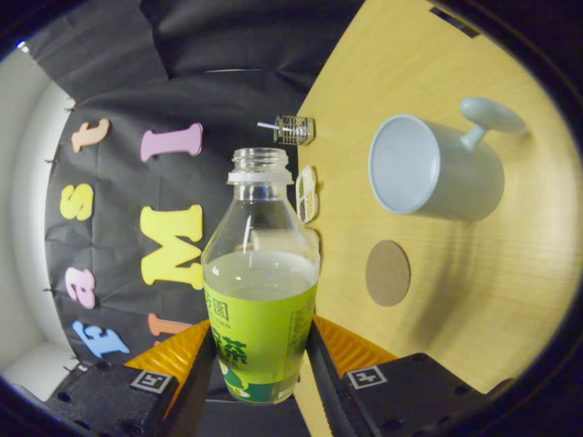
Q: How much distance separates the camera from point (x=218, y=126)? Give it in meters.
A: 0.779 m
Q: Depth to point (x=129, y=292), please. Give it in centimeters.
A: 71.3 cm
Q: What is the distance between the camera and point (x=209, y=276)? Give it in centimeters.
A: 9.3 cm
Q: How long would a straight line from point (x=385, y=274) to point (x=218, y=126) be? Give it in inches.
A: 32.6 in
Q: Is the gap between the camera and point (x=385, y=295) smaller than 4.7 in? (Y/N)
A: N
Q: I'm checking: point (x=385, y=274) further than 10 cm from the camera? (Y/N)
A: Y
